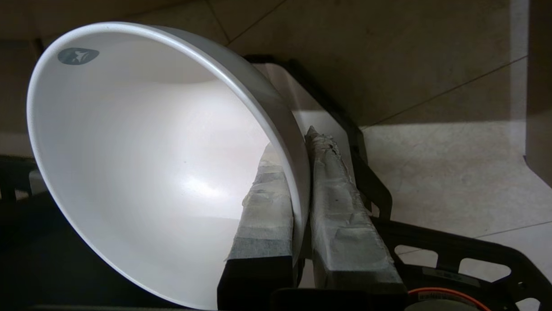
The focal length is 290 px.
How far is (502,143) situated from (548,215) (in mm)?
176

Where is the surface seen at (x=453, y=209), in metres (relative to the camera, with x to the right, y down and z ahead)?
(0.390, 0.118, 0.628)

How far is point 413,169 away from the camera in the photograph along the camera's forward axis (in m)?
0.63

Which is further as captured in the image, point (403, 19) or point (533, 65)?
point (403, 19)

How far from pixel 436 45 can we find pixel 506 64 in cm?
12.1

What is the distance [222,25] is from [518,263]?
0.69 meters

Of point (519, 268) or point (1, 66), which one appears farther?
point (1, 66)

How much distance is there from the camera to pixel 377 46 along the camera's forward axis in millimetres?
579

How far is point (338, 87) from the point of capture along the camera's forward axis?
2.074ft

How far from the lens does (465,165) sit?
0.59m

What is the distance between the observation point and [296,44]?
2.091 feet

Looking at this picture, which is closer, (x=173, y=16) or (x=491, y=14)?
(x=491, y=14)

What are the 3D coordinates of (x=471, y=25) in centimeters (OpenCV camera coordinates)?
(34.8, -23.0, 51.1)

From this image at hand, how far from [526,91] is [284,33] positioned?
0.46m

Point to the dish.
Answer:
(156, 167)

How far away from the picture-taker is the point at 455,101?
22.00 inches

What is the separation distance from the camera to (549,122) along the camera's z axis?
42.2 centimetres

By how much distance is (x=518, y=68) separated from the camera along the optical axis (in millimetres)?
501
